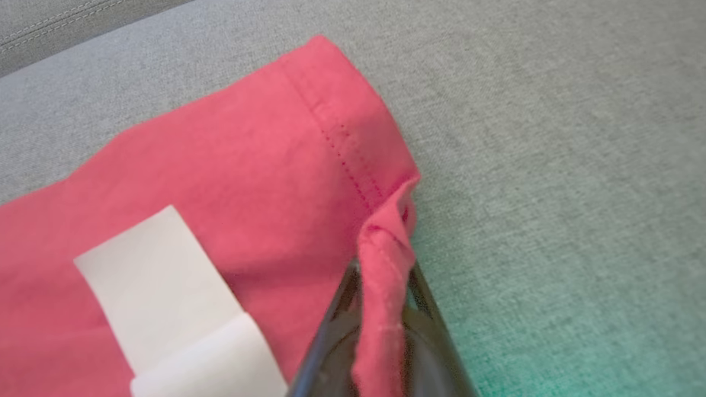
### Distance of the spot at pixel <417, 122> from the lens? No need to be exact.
5 in

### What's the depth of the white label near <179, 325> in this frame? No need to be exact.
4 in

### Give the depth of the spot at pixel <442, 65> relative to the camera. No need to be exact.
6 in

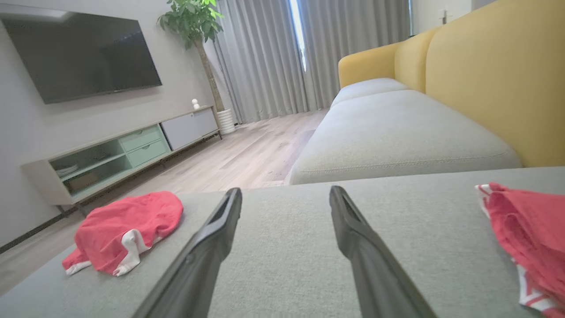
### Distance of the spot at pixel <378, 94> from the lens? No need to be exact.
52 in

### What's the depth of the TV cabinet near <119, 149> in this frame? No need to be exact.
74 in

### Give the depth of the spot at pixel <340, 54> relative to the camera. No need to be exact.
124 in

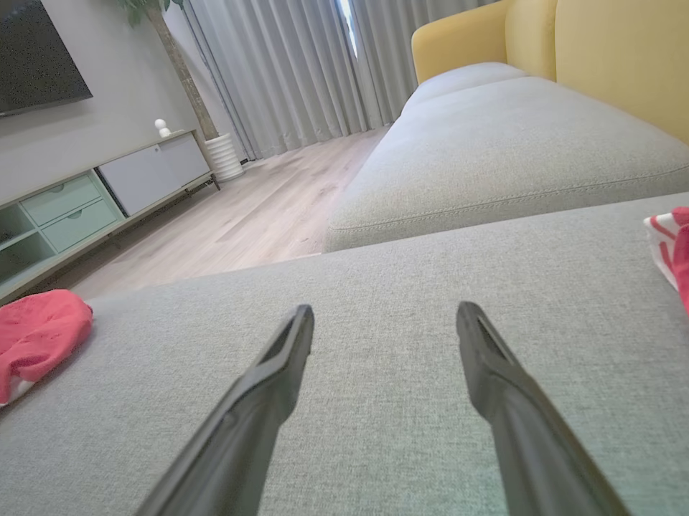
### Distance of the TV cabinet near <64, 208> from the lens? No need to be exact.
76 in

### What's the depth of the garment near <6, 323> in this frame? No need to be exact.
15 in

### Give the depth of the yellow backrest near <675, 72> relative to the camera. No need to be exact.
19 in

